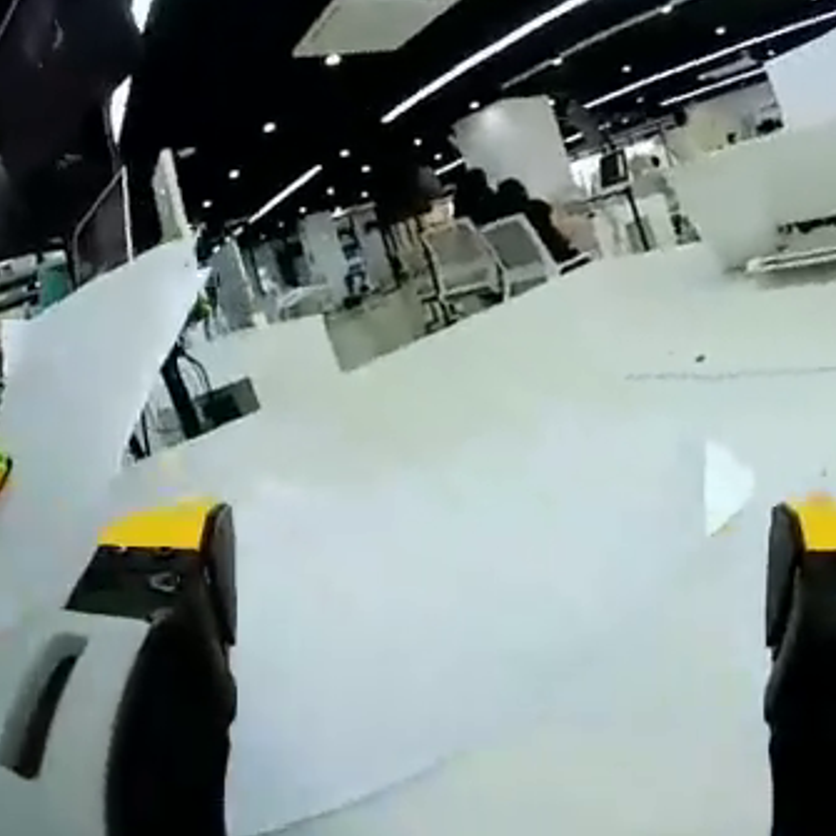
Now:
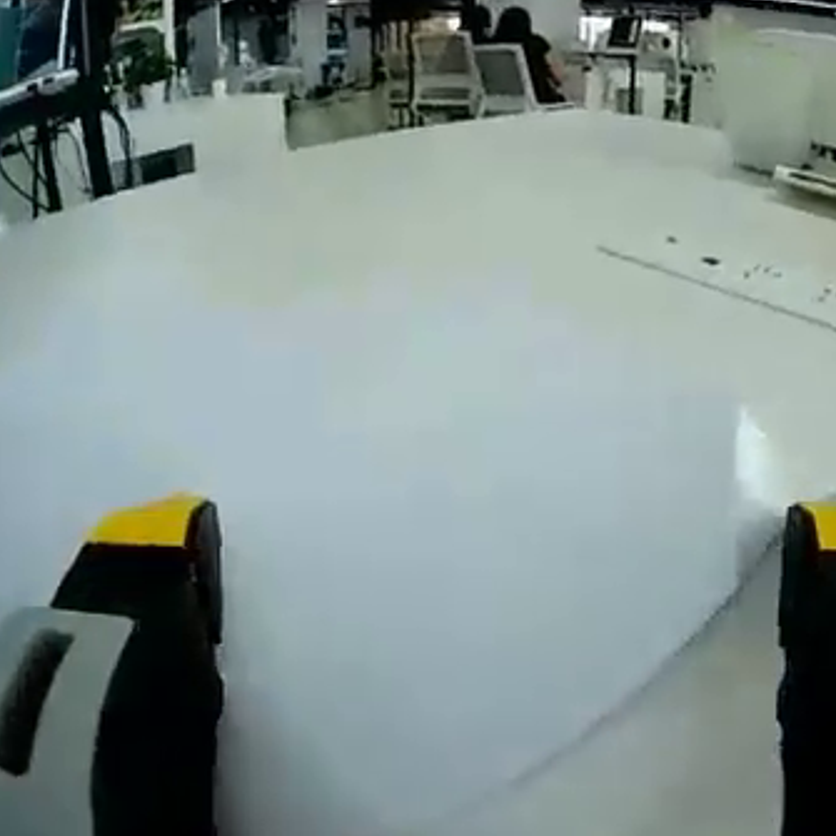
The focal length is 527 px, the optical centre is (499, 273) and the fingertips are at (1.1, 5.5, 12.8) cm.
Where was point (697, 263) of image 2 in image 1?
[692, 363]
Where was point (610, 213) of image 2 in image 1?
[620, 349]
